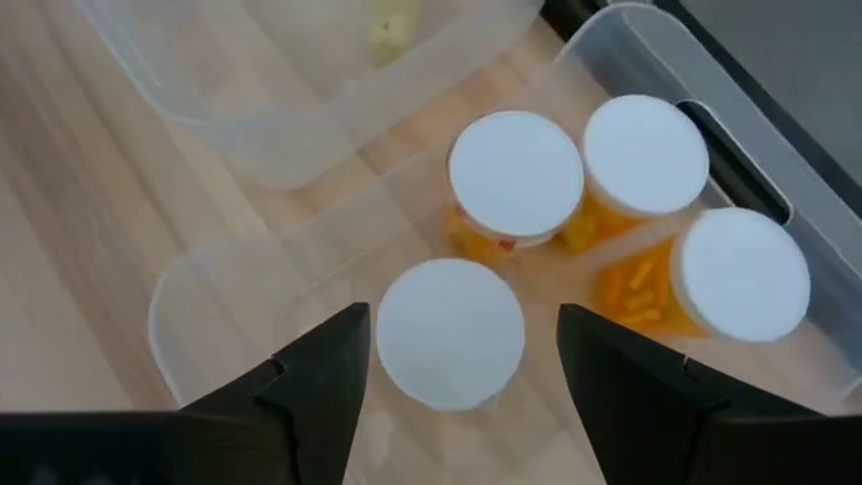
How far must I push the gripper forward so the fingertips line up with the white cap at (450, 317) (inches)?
0.7 inches
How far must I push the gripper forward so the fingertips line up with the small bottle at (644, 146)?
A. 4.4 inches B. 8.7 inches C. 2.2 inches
C.
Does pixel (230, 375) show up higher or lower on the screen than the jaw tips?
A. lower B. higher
A.
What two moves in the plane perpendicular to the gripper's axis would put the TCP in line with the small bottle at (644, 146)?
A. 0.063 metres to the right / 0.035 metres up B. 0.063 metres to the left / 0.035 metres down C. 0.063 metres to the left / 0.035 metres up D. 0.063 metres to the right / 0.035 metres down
A.
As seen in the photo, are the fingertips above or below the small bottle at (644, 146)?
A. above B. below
B.
